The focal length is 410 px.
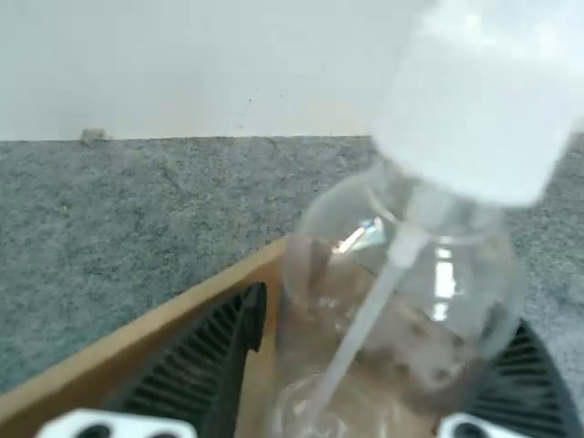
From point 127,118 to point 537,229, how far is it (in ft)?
0.72

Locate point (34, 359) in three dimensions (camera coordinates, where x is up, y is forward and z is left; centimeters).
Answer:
(-4.8, 14.1, 9.2)

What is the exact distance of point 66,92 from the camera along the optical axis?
0.677 feet

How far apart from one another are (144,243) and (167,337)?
0.258 ft

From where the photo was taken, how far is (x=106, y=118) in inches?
8.64

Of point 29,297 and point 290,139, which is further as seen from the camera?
point 290,139

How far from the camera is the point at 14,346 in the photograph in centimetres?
14.3

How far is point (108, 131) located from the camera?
0.23 m

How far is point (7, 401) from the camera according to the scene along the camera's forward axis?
91mm

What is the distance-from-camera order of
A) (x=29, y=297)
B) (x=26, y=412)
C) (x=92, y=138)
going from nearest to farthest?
(x=26, y=412) < (x=29, y=297) < (x=92, y=138)

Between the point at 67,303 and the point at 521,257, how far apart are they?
0.19m

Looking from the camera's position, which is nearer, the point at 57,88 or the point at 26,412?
the point at 26,412

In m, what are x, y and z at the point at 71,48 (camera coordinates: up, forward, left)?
(0.080, 0.192, 0.108)

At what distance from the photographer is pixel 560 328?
0.542 feet

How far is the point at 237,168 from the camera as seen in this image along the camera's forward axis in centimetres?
22.0

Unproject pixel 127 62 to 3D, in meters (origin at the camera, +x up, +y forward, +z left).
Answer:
(0.076, 0.201, 0.085)

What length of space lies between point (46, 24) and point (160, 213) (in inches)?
3.83

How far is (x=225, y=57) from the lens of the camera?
20.7cm

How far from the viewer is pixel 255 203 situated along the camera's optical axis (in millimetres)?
203

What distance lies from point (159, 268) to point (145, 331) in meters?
0.07

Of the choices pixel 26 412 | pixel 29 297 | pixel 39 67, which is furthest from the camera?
pixel 39 67

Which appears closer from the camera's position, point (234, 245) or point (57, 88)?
point (234, 245)

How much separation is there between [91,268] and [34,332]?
31 mm
